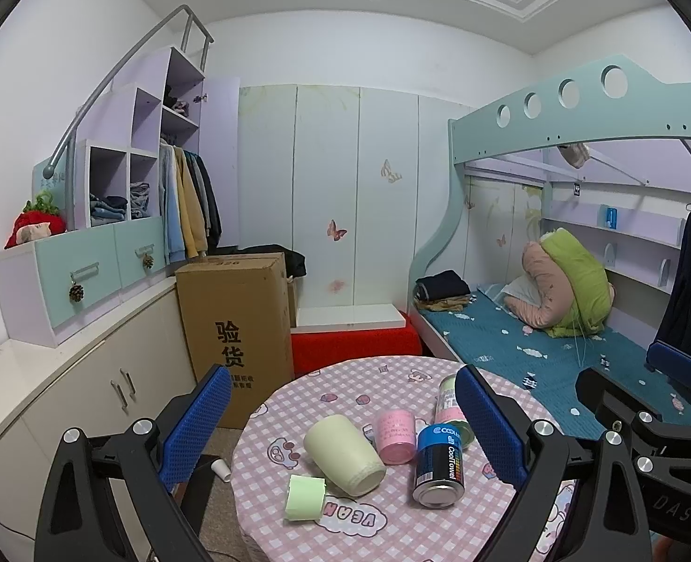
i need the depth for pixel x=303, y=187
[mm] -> 1703 millimeters.
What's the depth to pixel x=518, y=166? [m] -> 1.74 meters.
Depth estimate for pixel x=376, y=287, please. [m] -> 1.92 meters.
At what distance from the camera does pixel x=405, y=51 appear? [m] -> 1.52 meters.
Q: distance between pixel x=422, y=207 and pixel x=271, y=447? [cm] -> 173 centimeters.
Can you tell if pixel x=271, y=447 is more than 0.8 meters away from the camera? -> No.
